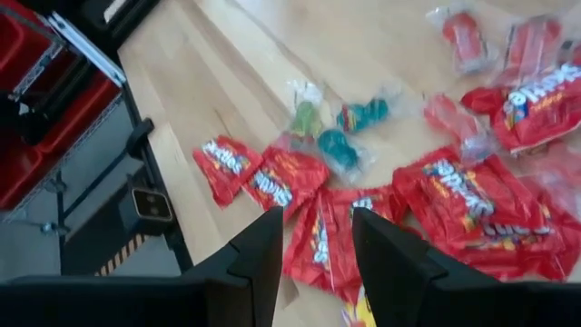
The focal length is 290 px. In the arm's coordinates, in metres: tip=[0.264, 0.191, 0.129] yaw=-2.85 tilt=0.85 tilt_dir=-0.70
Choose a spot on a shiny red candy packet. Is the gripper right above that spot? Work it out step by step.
Shiny red candy packet: pixel (229, 162)
Spot straight below the gripper: (401, 238)
Error right in the image ≈ -0.165 m
Error up in the image ≈ 0.085 m
Image right, in the arm's axes = (cos(yaw), sin(yaw)) = (cos(-2.85), sin(-2.85)) = (-0.958, -0.287)
Image up, in the arm's axes = (-sin(yaw), cos(yaw)) = (0.287, -0.958)
Move = error right × image right + error up × image up = -0.165 × (-0.958, -0.287) + 0.085 × (0.287, -0.958) = (0.182, -0.034) m
Target = tip + move = (0.264, 0.191) + (0.182, -0.034) = (0.446, 0.157) m
Distance to move = √(0.182² + (-0.034)²) = 0.185 m
Lined up (within 0.02 m)? 0.185 ≥ 0.02, so no
